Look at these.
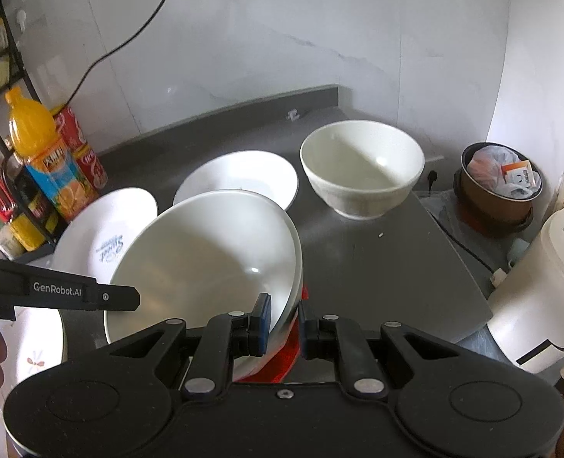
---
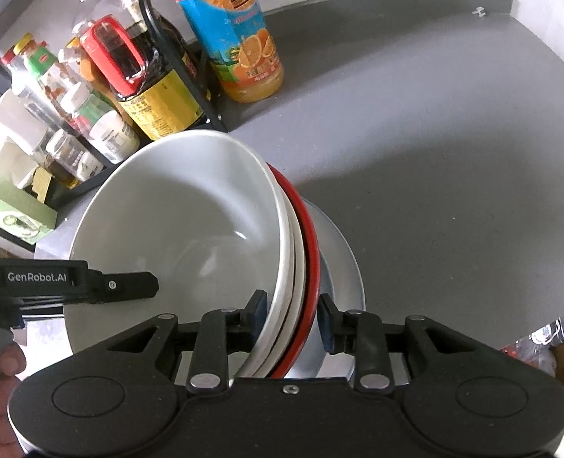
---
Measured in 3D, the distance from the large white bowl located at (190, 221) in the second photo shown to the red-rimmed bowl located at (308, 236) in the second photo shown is 10cm.
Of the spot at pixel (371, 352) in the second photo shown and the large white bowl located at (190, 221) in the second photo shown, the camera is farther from the large white bowl located at (190, 221) in the second photo shown.
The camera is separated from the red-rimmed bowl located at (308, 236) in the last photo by 12cm.
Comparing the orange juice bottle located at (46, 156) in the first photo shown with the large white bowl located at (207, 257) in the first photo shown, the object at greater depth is the orange juice bottle.
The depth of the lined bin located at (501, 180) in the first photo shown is 54cm.
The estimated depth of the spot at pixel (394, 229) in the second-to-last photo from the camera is 35cm.
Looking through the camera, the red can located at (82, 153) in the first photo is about 46cm away.
